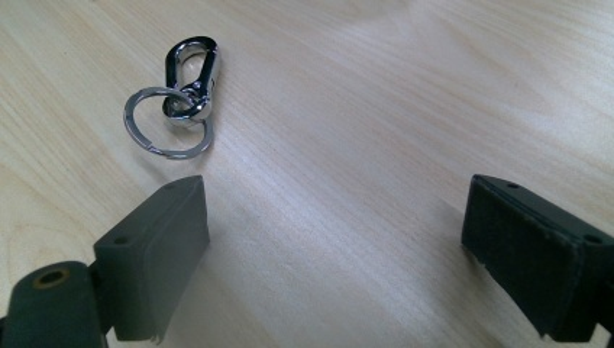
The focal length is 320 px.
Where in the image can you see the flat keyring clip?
[174, 97]

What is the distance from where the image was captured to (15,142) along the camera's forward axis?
0.121m

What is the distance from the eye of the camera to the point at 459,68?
137 mm

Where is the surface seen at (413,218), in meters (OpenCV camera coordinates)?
(0.036, 0.015, 0.105)

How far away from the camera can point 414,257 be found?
9.9cm

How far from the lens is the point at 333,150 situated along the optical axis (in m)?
0.118

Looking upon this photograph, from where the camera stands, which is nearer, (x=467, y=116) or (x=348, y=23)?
(x=467, y=116)

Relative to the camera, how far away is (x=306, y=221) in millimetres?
105

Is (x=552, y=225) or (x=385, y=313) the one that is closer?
(x=552, y=225)

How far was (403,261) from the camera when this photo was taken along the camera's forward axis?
0.099 meters

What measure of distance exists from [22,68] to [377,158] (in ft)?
0.526

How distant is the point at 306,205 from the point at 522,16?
0.145 meters

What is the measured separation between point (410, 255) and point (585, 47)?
0.134 metres

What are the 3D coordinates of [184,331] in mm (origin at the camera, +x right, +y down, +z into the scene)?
(-35, 45, 90)

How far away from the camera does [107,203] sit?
10.9cm

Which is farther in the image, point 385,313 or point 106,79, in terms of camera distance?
point 106,79

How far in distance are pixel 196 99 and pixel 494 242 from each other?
0.109m

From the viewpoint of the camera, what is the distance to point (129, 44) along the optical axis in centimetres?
14.8
